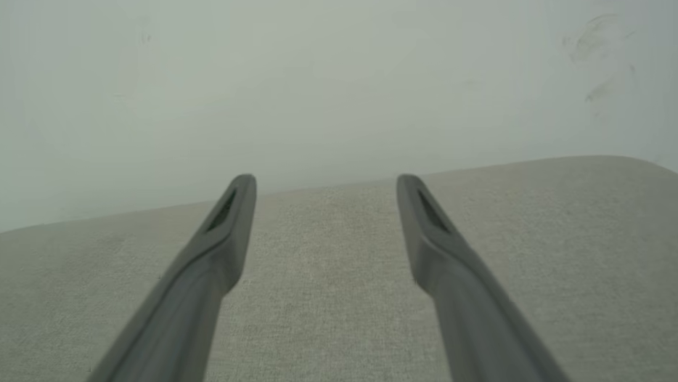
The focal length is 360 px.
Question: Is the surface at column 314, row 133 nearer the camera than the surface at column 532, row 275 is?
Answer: nope

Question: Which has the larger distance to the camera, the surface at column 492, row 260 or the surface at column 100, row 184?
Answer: The surface at column 100, row 184 is farther.

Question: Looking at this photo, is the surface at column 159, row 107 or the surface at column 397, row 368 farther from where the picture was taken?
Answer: The surface at column 159, row 107 is the farther one.

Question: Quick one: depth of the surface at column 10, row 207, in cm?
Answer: Estimated at 81.0 cm.

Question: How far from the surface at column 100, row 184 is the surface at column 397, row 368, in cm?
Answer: My estimate is 78.1 cm.

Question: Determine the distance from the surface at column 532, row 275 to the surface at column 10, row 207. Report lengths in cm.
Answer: Close to 109.4 cm.

